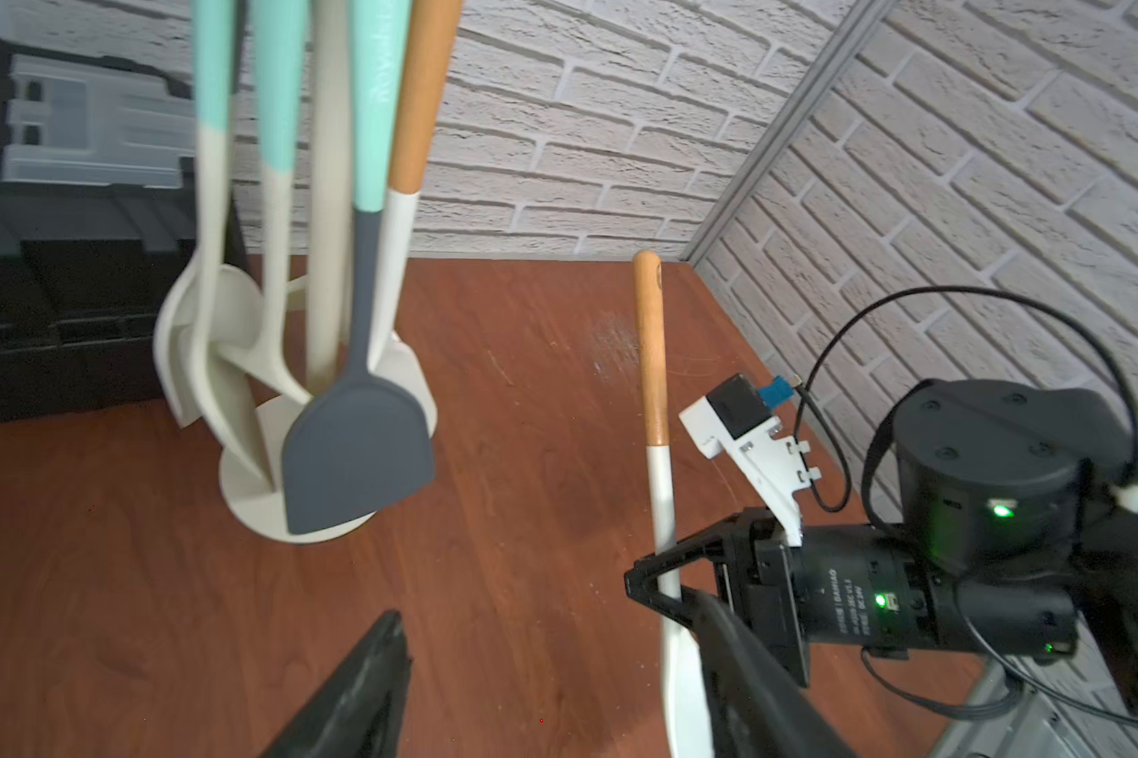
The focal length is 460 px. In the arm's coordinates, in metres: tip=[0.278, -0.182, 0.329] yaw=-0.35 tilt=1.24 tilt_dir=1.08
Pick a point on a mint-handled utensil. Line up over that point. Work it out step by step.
Mint-handled utensil: pixel (359, 457)
Where the gripper would land: (380, 754)
Offset right in the picture ~ -0.060 m
Offset up in the picture ~ 0.124 m
Picture right, in the arm's axes = (cos(yaw), sin(yaw)) = (cos(-0.35), sin(-0.35)) = (0.939, -0.343)
Picture up, in the arm's axes = (-sin(yaw), cos(yaw)) = (0.343, 0.939)
Move = offset right * picture right + offset up * picture up = -0.060 * (0.939, -0.343) + 0.124 * (0.343, 0.939) = (-0.014, 0.137) m
Target = tip + move = (0.278, -0.182) + (-0.014, 0.137) = (0.264, -0.045) m
Length of the move = sqrt((-0.014)**2 + 0.137**2) = 0.138 m
Lined up before the move (within 0.02 m)? 0.138 >= 0.02, so no
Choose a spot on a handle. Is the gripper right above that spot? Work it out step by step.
Handle: pixel (656, 423)
Where the gripper would land: (380, 754)
Offset right in the picture ~ 0.110 m
Offset up in the picture ~ 0.143 m
Picture right, in the arm's axes = (cos(yaw), sin(yaw)) = (cos(-0.35), sin(-0.35)) = (0.939, -0.343)
Picture up, in the arm's axes = (-sin(yaw), cos(yaw)) = (0.343, 0.939)
Move = offset right * picture right + offset up * picture up = 0.110 * (0.939, -0.343) + 0.143 * (0.343, 0.939) = (0.152, 0.097) m
Target = tip + move = (0.278, -0.182) + (0.152, 0.097) = (0.430, -0.085) m
Length of the move = sqrt(0.152**2 + 0.097**2) = 0.180 m
Lined up (within 0.02 m)? 0.180 >= 0.02, so no
